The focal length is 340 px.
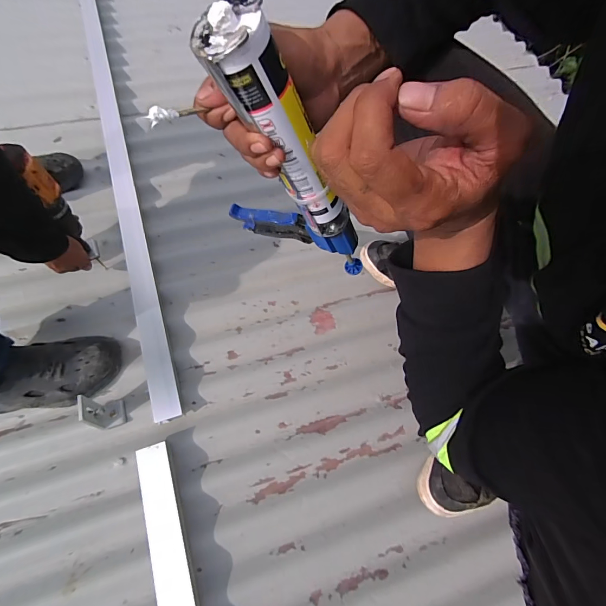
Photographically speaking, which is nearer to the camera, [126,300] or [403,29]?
[403,29]

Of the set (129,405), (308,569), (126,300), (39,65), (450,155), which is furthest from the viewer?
(39,65)

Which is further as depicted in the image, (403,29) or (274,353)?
(274,353)

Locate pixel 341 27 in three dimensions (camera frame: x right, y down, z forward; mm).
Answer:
(32, -228, 281)

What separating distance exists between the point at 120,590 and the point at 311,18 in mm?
1771

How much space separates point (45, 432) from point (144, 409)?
0.503 ft

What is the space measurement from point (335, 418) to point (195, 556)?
0.30 meters

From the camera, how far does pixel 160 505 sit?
0.50 meters

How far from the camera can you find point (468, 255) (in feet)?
0.81

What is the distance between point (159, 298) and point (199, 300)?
76 millimetres

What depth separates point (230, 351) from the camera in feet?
2.12

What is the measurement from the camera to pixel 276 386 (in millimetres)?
628

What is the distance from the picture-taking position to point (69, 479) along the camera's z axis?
1.738ft

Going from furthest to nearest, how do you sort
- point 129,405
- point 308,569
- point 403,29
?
point 129,405, point 308,569, point 403,29

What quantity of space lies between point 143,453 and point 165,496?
2.83 inches

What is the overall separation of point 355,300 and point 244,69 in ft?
1.75

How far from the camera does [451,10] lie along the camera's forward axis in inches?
12.83

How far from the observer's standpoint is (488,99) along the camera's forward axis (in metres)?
0.15

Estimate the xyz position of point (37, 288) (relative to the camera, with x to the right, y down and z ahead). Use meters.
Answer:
(-0.515, -0.029, 0.660)

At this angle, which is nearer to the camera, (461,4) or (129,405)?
(461,4)

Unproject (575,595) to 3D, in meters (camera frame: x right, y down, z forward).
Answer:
(0.163, 0.175, 0.203)

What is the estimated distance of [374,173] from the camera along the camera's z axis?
0.512 feet

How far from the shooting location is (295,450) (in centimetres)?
57.8
